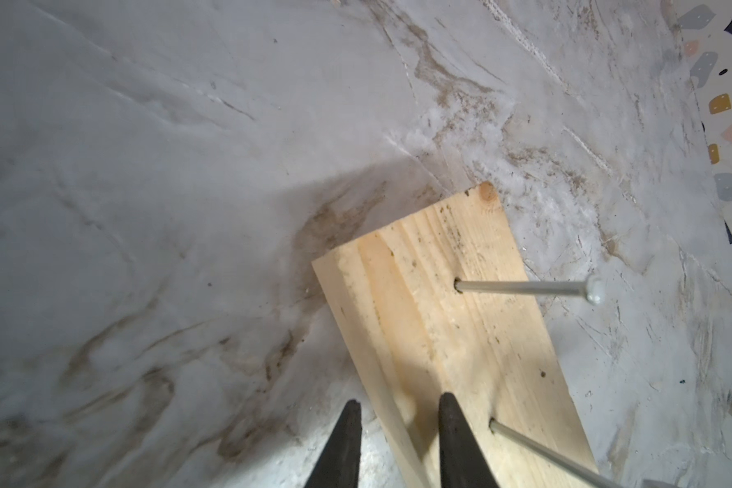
is the wooden board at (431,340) left of the jaws
Format: JSON
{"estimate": false}

how far ahead along the gripper direction is the wooden board
Measure in cm. Format: JSON
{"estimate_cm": 1.2}

